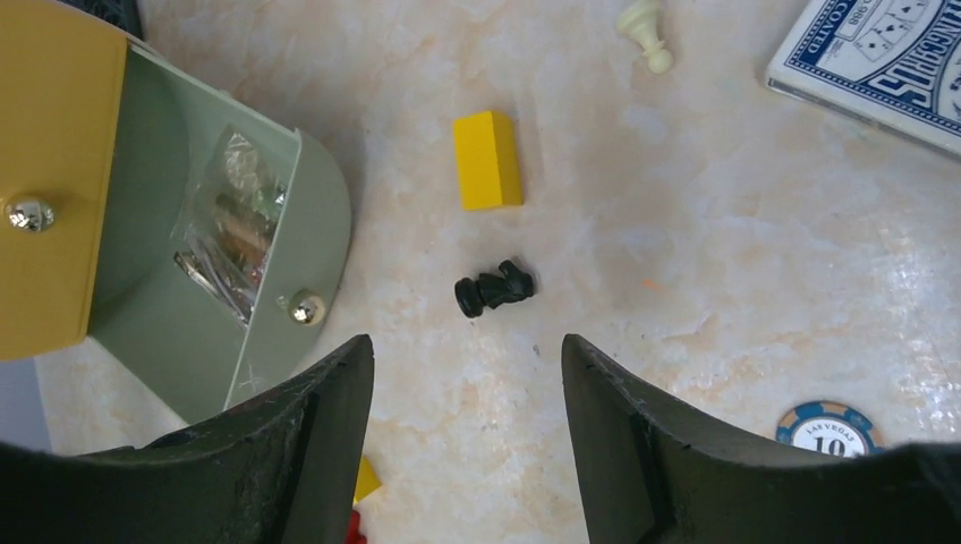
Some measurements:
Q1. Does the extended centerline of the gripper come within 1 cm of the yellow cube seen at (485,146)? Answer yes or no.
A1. No.

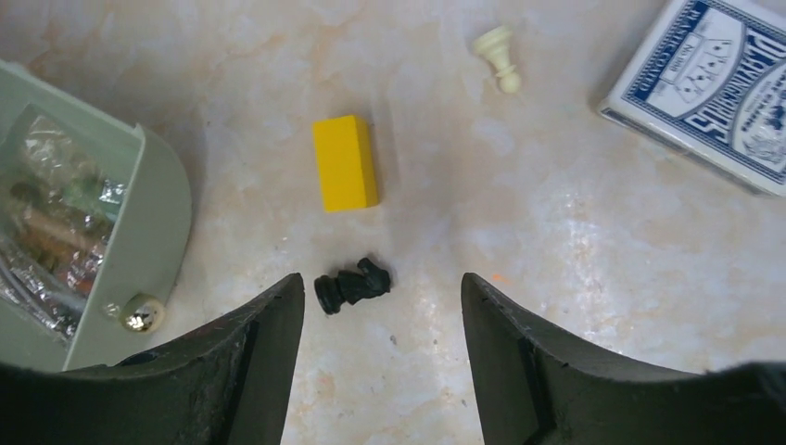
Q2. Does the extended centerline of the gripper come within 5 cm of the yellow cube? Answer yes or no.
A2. Yes.

